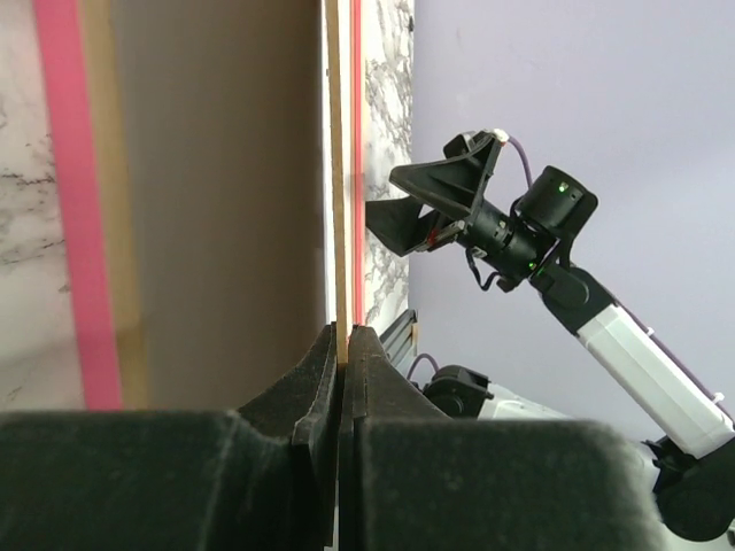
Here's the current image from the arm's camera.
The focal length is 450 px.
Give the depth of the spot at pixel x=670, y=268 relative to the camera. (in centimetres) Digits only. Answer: 72.2
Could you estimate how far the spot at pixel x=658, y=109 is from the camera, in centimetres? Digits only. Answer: 68.8
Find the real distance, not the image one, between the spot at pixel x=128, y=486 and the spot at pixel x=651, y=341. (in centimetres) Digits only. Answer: 54.1
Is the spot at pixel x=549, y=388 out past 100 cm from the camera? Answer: No
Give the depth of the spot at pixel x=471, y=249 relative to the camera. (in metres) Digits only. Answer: 0.488
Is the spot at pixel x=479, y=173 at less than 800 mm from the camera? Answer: Yes
